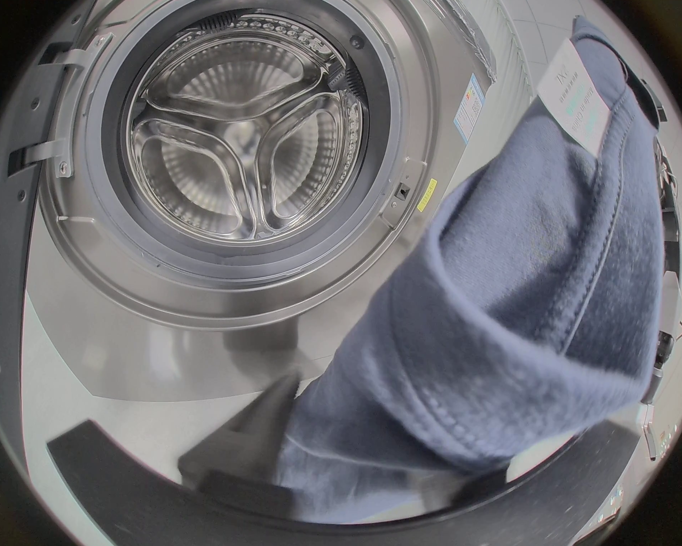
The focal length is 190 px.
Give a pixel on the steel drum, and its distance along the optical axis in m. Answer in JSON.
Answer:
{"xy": [241, 142], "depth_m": 0.310}

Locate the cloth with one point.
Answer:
(513, 286)

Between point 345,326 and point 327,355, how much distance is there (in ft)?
0.316

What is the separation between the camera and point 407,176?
0.752 feet

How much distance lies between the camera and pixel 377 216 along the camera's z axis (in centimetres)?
24.3

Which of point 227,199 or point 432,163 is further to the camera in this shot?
point 227,199

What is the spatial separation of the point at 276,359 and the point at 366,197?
0.991 ft

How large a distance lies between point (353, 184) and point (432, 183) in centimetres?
12.5

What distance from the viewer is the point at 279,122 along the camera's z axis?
0.322 m

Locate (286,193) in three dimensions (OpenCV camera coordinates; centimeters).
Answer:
(-14.0, -20.3, 44.4)

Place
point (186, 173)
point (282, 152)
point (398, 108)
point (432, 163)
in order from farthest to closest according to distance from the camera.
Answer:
point (282, 152) > point (186, 173) > point (432, 163) > point (398, 108)

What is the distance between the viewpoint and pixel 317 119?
37.7 cm

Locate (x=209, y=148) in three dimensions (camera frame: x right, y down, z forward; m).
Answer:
(-0.270, -0.258, 0.289)

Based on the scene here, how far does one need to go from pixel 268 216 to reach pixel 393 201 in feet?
1.077

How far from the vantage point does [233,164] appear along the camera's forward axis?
0.331 metres

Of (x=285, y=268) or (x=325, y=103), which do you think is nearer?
(x=285, y=268)

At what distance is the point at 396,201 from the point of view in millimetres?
244

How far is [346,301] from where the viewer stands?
1.005 ft

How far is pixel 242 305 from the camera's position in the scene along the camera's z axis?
21.0 centimetres
